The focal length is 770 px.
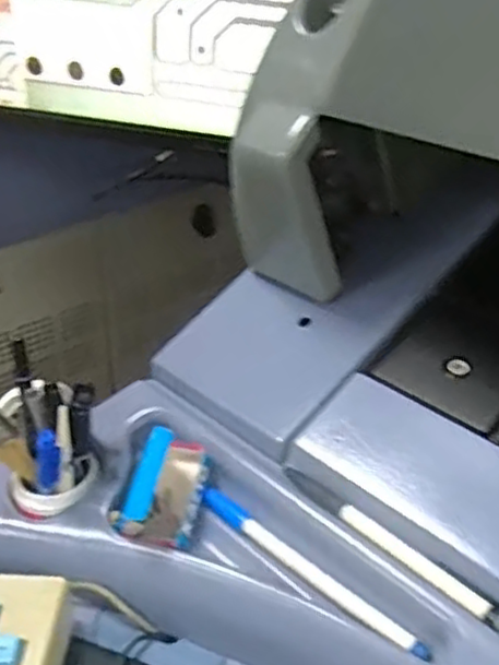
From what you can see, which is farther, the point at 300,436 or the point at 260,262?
the point at 260,262

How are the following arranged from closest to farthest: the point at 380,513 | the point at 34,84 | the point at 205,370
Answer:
the point at 380,513 < the point at 205,370 < the point at 34,84

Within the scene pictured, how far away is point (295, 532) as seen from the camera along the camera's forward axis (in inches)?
16.77

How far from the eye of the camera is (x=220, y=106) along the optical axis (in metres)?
0.63

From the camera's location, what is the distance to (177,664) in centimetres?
42.1

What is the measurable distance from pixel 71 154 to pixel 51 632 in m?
0.44

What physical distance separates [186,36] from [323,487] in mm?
365

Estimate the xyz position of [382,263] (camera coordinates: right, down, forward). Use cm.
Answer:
(8.9, -4.7, 52.2)

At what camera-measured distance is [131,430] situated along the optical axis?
488 millimetres

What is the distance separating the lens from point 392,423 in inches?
17.46

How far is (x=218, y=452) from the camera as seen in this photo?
462 mm

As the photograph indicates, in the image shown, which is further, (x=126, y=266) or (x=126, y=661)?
(x=126, y=266)

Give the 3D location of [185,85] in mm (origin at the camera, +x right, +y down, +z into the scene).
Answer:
(-53, -204, 621)

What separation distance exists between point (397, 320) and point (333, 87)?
0.16m

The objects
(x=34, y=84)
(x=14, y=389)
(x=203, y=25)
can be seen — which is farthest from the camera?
(x=34, y=84)

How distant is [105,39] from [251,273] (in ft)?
0.76

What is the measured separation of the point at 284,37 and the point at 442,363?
0.691ft

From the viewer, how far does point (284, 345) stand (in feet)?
1.65

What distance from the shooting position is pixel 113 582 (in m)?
0.45

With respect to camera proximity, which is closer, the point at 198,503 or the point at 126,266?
the point at 198,503

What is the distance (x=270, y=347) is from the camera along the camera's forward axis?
19.81 inches

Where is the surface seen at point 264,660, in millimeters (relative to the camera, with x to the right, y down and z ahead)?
(7, 174, 420)

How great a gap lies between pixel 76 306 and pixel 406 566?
0.69 meters
